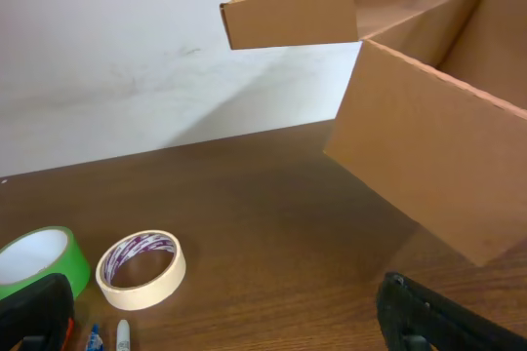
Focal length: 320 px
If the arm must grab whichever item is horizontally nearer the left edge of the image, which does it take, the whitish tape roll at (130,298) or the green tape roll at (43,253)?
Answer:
the green tape roll
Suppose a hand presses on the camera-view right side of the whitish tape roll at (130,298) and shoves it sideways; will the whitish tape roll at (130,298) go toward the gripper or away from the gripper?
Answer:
away from the gripper
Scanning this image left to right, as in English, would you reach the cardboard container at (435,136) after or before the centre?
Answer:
after
